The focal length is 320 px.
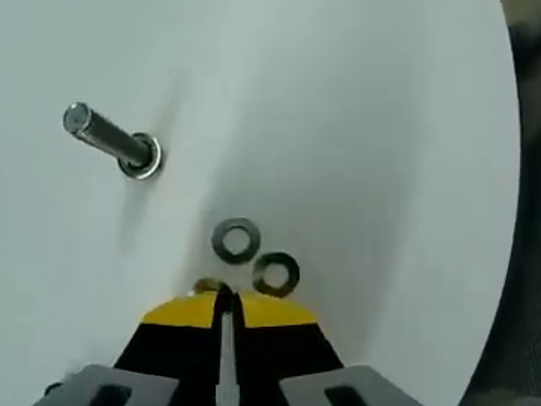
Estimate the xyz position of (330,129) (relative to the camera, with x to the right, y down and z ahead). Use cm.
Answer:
(2.7, -3.2, 13.7)

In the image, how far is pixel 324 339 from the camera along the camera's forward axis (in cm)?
8.3

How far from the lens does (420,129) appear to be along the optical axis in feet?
0.463

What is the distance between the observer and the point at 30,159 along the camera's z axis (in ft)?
0.411

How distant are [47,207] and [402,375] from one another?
0.196 m

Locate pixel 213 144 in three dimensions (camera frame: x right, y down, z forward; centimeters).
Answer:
(-2.4, -2.5, 13.3)

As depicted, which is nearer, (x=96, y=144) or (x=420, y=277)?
(x=96, y=144)

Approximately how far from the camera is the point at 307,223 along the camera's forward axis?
13.5cm

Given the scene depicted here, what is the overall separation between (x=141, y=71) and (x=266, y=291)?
0.380 feet

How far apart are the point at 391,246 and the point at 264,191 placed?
64 millimetres

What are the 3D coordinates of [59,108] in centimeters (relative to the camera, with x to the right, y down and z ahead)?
(-10.5, -4.4, 12.7)

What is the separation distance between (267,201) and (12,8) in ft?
0.673

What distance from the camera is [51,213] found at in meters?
0.126

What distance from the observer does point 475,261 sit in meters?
0.141

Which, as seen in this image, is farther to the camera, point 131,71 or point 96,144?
point 131,71

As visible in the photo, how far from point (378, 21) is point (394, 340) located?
0.528 feet

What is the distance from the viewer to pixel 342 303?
0.135m

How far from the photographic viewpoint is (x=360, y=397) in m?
0.058

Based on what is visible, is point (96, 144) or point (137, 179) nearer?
point (96, 144)

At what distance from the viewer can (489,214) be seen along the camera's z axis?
0.143 metres

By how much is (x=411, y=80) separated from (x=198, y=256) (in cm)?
13.3
